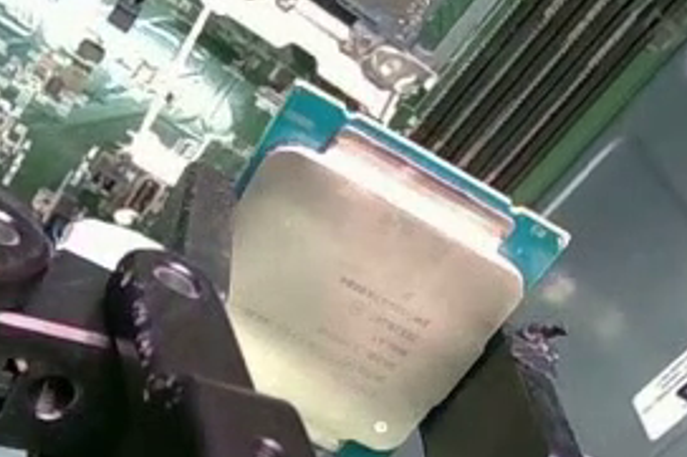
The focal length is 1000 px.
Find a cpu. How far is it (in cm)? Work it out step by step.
Position in the image: (375, 271)
Edges: (233, 213), (475, 359)
Size in pixels = √((475 − 233)² + (359 − 213)²) = 283 px
Real size ≈ 4.2 cm
Distance = focal length × real size ÷ size in pixels = 1000 × 4.2 ÷ 283 = 14.8 cm
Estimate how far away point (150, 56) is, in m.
0.293
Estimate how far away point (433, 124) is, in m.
0.301
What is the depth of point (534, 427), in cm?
13.2
